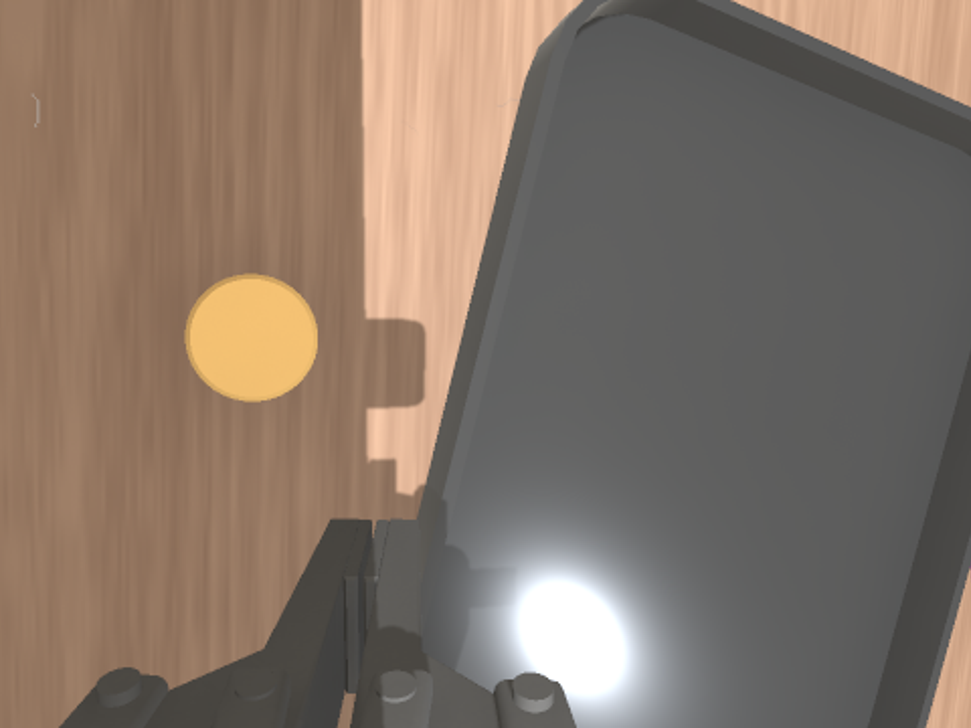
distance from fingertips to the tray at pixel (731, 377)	0.176 m
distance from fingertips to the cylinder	0.083 m
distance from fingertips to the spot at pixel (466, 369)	0.096 m
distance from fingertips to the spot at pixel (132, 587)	0.121 m
